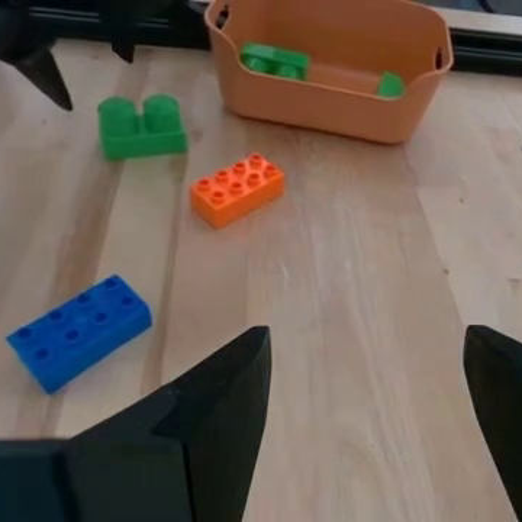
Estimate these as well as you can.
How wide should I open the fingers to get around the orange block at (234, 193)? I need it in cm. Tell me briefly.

About 3.6 cm, judging by the image.

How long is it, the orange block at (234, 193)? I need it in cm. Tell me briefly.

Estimated 6.7 cm.

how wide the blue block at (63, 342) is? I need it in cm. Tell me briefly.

3.5 cm or so.

